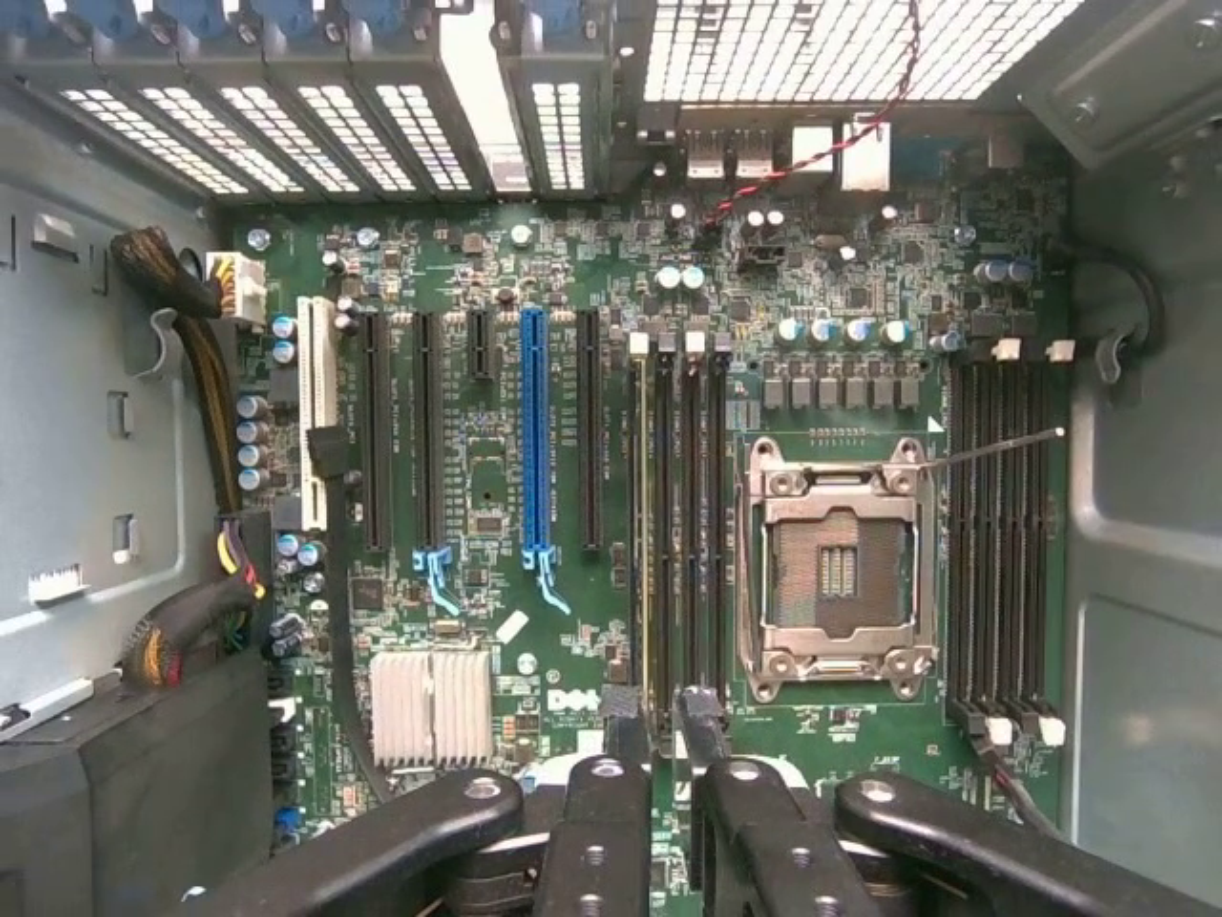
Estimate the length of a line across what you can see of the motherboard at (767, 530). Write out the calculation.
Physical size ≈ 31.0 cm
Opposite edges: (276, 582), (1064, 499)
Apparent size = √((1064 - 276)² + (582 - 499)²) = 792 px
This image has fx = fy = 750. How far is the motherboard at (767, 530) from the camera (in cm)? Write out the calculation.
Depth = focal length × physical size / apparent size = 750 × 31.0 / 792 = 29.4 cm
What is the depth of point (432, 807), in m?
0.093
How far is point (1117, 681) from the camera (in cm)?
26.8
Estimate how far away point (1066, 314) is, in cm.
29.1
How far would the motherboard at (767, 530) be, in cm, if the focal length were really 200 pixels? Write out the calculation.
Depth = focal length × physical size / apparent size = 200 × 31.0 / 792 = 7.8 cm
